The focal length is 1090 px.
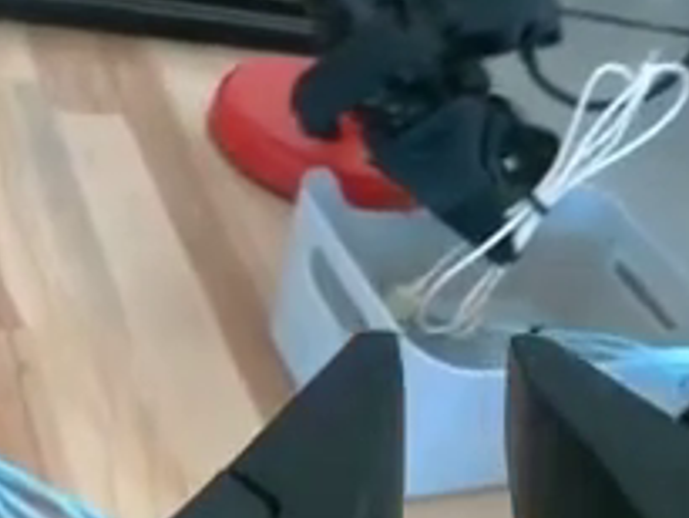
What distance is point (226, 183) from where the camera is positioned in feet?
2.07

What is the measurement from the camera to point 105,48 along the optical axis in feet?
2.36

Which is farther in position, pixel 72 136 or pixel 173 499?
pixel 72 136

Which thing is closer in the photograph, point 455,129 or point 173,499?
point 173,499

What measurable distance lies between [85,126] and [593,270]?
29.8 centimetres

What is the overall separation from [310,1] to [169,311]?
0.540 feet

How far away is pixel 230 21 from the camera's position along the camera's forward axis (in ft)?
2.58

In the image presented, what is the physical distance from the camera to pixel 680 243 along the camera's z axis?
3.00 metres

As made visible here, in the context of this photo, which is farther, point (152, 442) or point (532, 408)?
point (152, 442)

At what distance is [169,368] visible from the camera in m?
0.49

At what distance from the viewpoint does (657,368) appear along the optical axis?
1.578ft

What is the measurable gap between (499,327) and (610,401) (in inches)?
18.67

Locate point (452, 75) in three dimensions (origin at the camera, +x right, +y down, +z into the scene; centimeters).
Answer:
(5.0, -8.6, 50.8)

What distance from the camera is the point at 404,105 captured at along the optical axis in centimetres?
50.3

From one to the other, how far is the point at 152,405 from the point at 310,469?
40.1cm

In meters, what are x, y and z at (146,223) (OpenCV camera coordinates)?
(-0.104, -0.019, 0.573)

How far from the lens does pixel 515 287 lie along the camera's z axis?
2.020 feet
